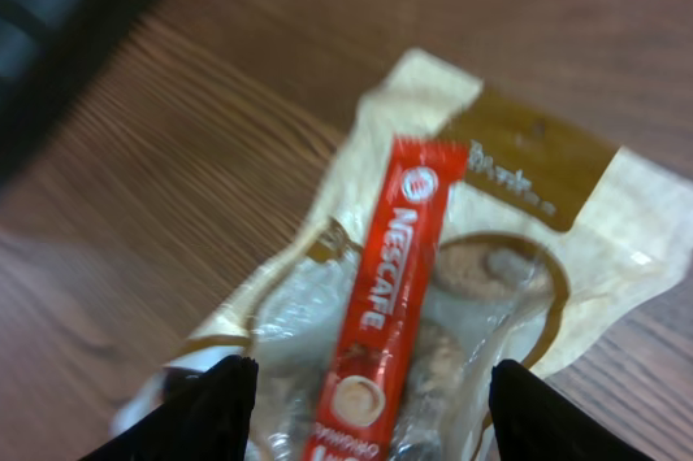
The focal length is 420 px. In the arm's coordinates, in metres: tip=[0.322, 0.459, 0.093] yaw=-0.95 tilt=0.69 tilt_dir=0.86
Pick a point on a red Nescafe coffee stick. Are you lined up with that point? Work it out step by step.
Red Nescafe coffee stick: pixel (368, 370)
Spot straight below the gripper: (407, 360)
Error right in the picture ~ -0.014 m
Error up in the picture ~ -0.004 m
Picture right, in the arm's axes = (cos(yaw), sin(yaw)) = (cos(-0.95), sin(-0.95)) = (0.582, -0.813)
Picture up, in the arm's axes = (-sin(yaw), cos(yaw)) = (0.813, 0.582)
Move = error right * picture right + error up * picture up = -0.014 * (0.582, -0.813) + (-0.004) * (0.813, 0.582) = (-0.011, 0.009) m
Target = tip + move = (0.322, 0.459) + (-0.011, 0.009) = (0.311, 0.468) m
Length of the move = sqrt((-0.011)**2 + 0.009**2) = 0.014 m
Lined up (within 0.02 m)? 0.014 < 0.02, so yes
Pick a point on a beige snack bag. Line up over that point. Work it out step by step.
Beige snack bag: pixel (576, 222)
Spot straight below the gripper: (407, 360)
Error right in the picture ~ 0.066 m
Error up in the picture ~ 0.053 m
Picture right, in the arm's axes = (cos(yaw), sin(yaw)) = (cos(-0.95), sin(-0.95)) = (0.582, -0.813)
Picture up, in the arm's axes = (-sin(yaw), cos(yaw)) = (0.813, 0.582)
Move = error right * picture right + error up * picture up = 0.066 * (0.582, -0.813) + 0.053 * (0.813, 0.582) = (0.082, -0.023) m
Target = tip + move = (0.322, 0.459) + (0.082, -0.023) = (0.404, 0.436) m
Length of the move = sqrt(0.082**2 + (-0.023)**2) = 0.085 m
Already lined up (within 0.02 m)? 0.085 >= 0.02, so no
